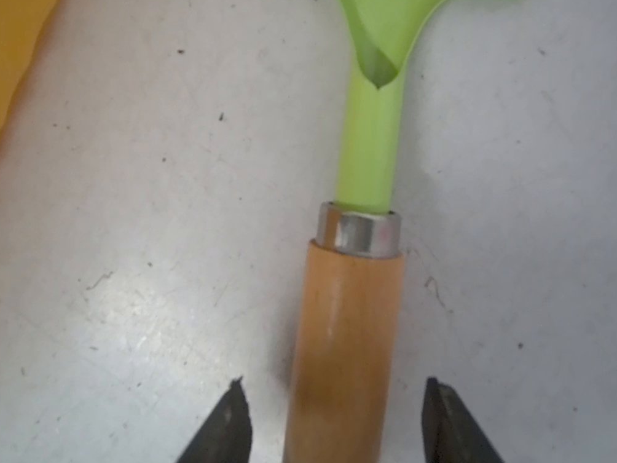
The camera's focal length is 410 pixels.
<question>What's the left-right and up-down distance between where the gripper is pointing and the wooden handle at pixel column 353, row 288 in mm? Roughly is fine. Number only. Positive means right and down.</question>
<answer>(+2, -29)</answer>
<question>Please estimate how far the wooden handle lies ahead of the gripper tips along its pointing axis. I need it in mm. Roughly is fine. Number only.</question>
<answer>6</answer>
